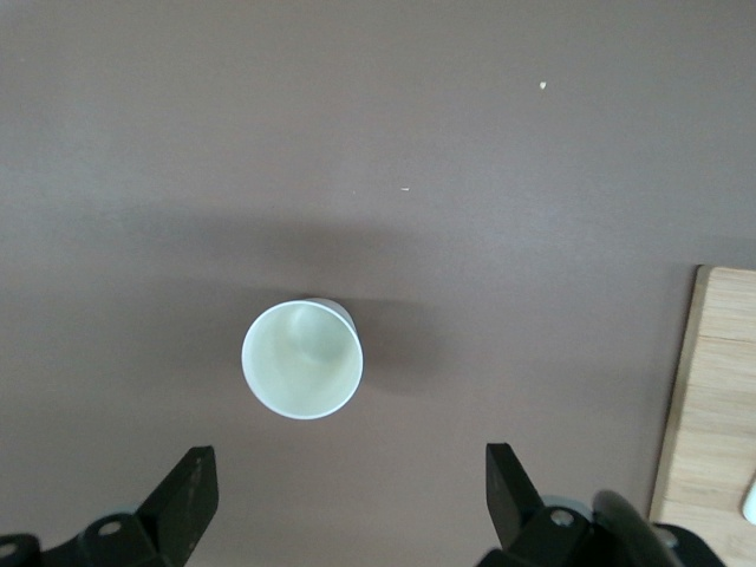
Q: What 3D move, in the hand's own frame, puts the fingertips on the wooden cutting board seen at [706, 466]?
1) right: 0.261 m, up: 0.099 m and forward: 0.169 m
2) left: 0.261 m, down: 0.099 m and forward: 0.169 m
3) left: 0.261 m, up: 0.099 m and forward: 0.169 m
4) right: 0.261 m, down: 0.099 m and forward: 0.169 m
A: 4
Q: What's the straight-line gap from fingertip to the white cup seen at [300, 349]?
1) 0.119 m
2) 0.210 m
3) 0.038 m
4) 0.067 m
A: 2
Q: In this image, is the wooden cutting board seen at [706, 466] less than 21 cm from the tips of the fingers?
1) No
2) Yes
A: 1
